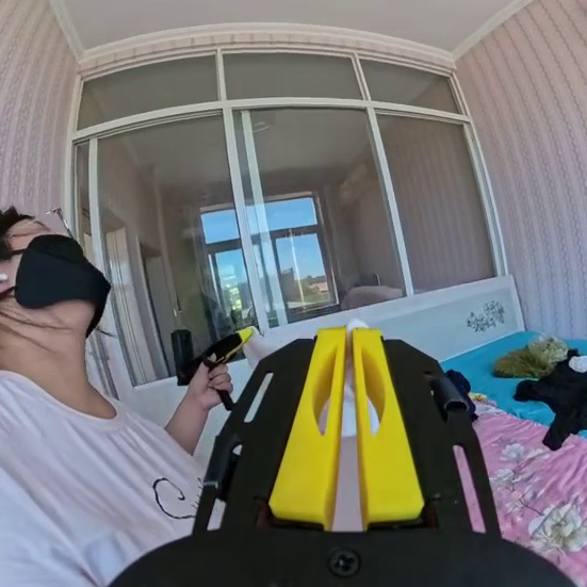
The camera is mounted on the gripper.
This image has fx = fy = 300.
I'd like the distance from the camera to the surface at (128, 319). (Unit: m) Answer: 1.494 meters
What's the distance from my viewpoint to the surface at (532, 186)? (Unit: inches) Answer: 58.1 inches
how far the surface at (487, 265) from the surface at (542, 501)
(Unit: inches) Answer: 71.0 inches
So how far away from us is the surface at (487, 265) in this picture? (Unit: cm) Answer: 187.9 centimeters
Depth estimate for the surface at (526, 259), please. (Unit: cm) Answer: 164.2 centimeters
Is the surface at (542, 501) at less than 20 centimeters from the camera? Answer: no
